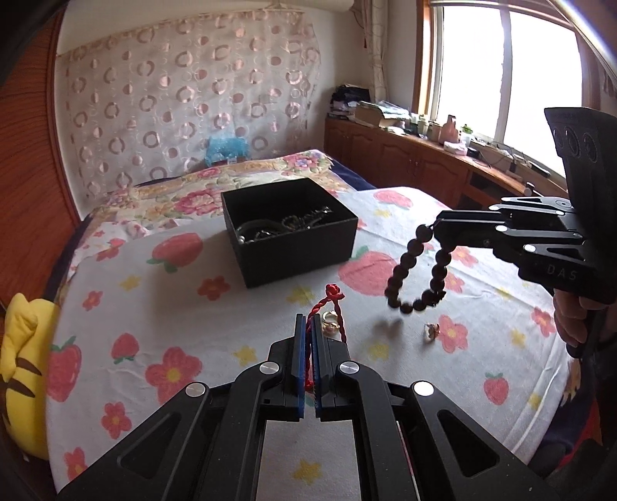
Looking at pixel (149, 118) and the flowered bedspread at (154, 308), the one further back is pixel (149, 118).
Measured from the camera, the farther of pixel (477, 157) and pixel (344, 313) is pixel (477, 157).
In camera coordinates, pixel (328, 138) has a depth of 2111mm.
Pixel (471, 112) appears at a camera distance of 1240mm.
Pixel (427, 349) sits 187mm from the camera.
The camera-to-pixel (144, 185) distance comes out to 1095mm.
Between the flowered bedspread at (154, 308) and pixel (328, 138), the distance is 2315mm.
